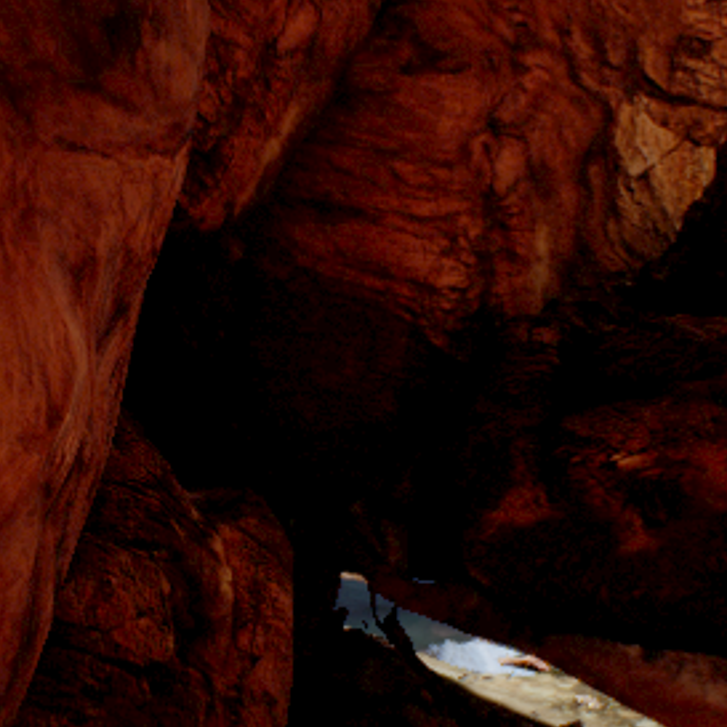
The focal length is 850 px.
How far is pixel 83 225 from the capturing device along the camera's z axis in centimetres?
987

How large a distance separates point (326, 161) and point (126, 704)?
11.2 metres

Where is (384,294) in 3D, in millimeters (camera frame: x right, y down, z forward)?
(260, -1316, 17755)

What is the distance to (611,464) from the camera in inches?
533

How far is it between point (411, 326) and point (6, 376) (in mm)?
10986

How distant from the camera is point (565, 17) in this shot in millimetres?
18860

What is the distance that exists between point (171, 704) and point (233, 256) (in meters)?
9.65

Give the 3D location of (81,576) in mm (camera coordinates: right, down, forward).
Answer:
(-4736, 3597, 13419)

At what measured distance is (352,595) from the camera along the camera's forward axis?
55.8 meters

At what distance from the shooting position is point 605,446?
44.6 feet

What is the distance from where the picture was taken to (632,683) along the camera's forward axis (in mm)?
16572

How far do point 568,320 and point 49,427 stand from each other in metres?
12.2

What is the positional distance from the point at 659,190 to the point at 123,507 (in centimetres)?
1402

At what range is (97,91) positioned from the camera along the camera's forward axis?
10060 mm

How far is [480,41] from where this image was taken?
18.0m

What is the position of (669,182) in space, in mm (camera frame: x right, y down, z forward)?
(6507, -3916, 21388)

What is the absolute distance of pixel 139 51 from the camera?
421 inches
